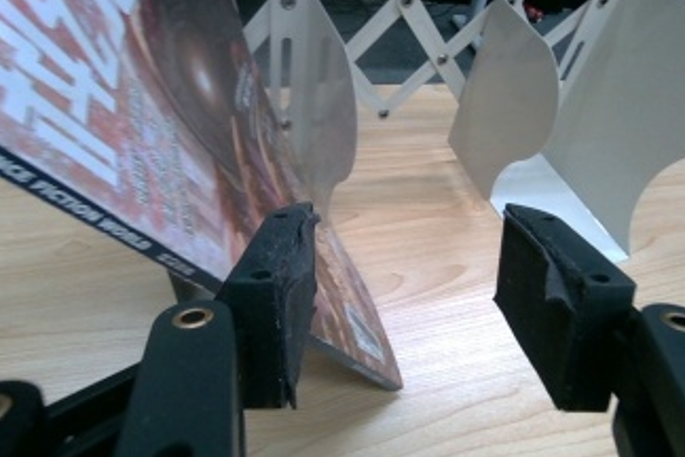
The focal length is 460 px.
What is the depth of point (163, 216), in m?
0.12
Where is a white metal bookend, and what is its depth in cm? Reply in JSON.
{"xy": [660, 77], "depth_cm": 32.0}
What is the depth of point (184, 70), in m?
0.20
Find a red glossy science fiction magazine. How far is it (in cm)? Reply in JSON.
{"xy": [87, 81], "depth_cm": 12.3}
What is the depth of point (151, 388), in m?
0.05
